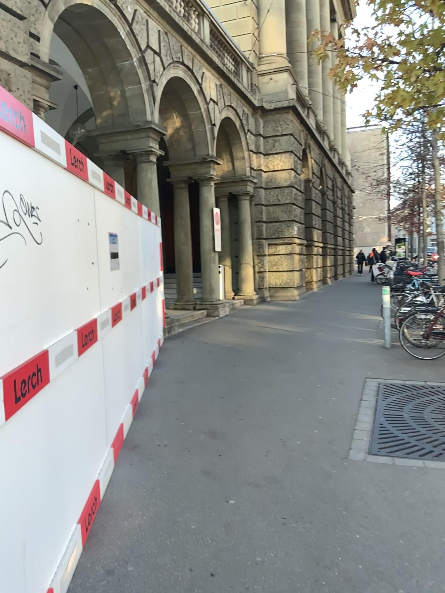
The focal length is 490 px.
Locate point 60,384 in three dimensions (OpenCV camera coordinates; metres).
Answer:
(-0.74, 0.43, 2.27)

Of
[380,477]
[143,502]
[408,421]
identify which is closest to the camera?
[143,502]

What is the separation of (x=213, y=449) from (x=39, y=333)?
2.17 meters

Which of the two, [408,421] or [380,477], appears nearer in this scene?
[380,477]

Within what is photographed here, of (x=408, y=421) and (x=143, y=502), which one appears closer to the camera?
(x=143, y=502)

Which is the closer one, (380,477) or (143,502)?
(143,502)

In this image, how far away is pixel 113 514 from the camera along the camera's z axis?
114 inches

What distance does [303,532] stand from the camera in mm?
2678

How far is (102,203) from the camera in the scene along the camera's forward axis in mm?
3490

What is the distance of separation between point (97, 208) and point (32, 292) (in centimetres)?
148

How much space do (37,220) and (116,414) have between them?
236 cm

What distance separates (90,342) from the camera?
2.96 meters

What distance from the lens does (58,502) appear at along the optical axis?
2230 millimetres

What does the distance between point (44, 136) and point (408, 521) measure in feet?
8.98

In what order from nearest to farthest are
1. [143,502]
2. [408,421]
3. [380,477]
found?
[143,502] < [380,477] < [408,421]

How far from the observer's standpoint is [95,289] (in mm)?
3148

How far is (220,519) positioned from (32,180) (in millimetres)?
2082

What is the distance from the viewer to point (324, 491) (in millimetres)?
3135

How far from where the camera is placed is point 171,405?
4836mm

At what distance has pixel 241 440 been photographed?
3.97m

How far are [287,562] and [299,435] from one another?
1.66m

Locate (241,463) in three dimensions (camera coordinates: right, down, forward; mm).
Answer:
(140, 1245, 3553)

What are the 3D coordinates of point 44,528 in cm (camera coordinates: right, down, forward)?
(-73, 98, 203)
